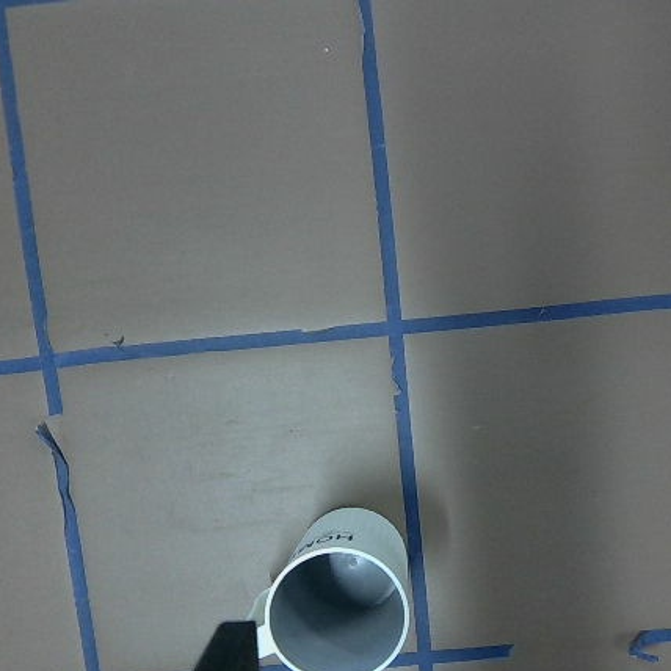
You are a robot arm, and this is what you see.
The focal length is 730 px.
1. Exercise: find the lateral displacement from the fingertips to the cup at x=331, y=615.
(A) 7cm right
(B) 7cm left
(B) 7cm left
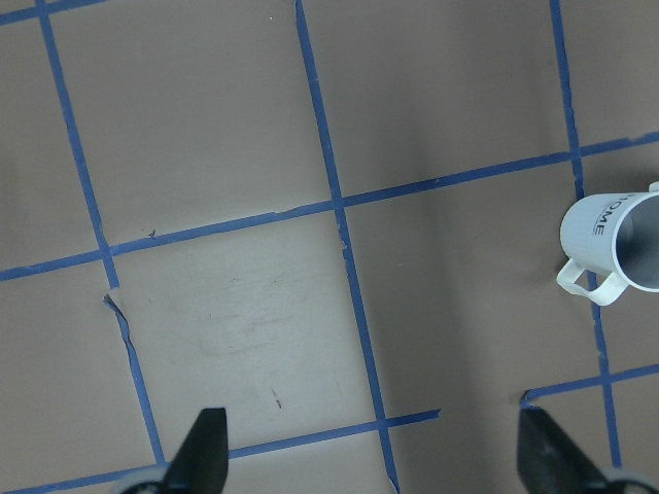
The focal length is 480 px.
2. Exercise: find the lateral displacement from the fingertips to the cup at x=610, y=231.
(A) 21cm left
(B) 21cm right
(B) 21cm right
